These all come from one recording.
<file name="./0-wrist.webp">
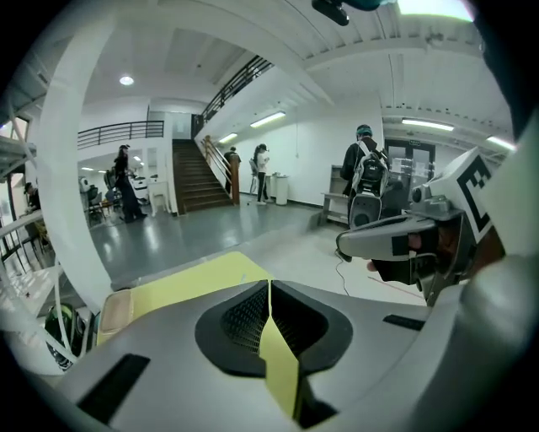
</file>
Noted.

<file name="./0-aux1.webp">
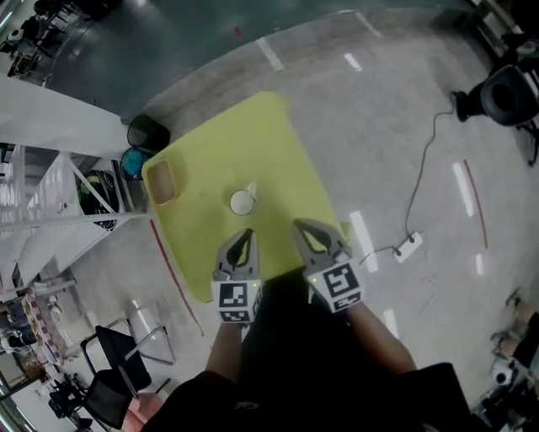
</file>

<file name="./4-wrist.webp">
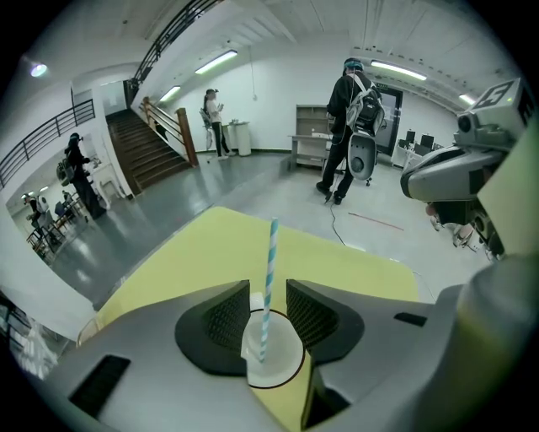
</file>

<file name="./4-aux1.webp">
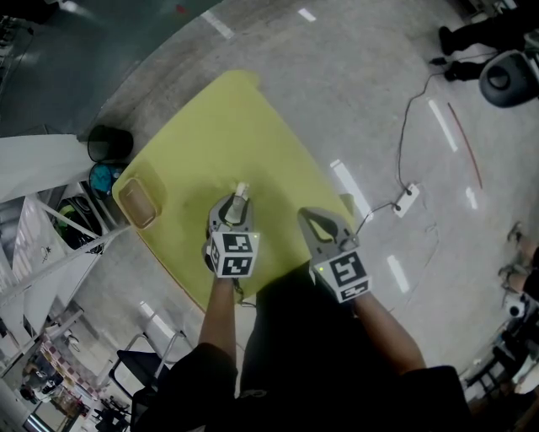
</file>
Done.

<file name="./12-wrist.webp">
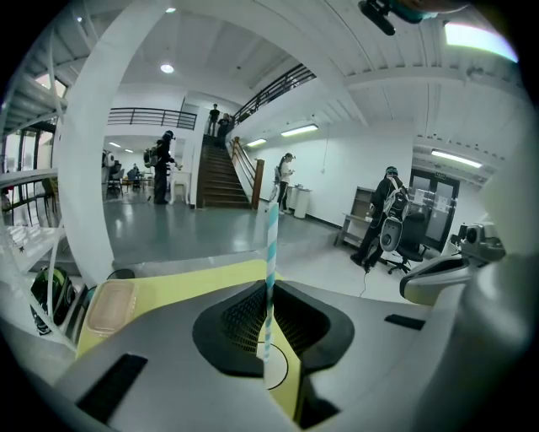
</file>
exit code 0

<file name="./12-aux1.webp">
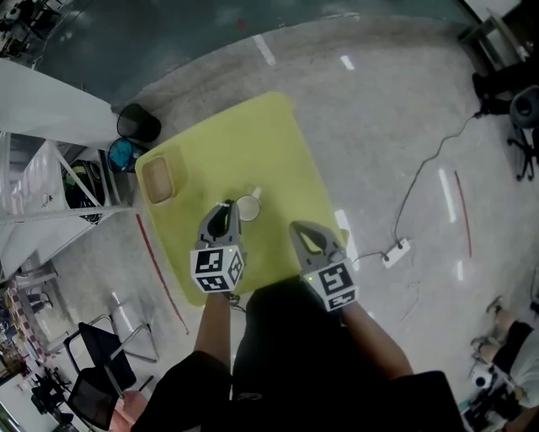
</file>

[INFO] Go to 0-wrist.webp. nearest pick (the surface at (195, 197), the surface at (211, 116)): The surface at (195, 197).
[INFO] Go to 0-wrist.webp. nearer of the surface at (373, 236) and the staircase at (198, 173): The surface at (373, 236).
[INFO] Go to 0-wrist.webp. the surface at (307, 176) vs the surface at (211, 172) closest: The surface at (307, 176).
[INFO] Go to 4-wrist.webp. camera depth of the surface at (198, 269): 0.25 m.
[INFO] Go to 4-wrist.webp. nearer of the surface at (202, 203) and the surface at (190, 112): The surface at (202, 203).
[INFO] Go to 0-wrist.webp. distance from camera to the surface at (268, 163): 3.71 m.
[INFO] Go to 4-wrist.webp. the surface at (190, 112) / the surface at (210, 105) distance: 1.94 m.
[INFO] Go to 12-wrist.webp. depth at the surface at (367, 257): 1.82 m.
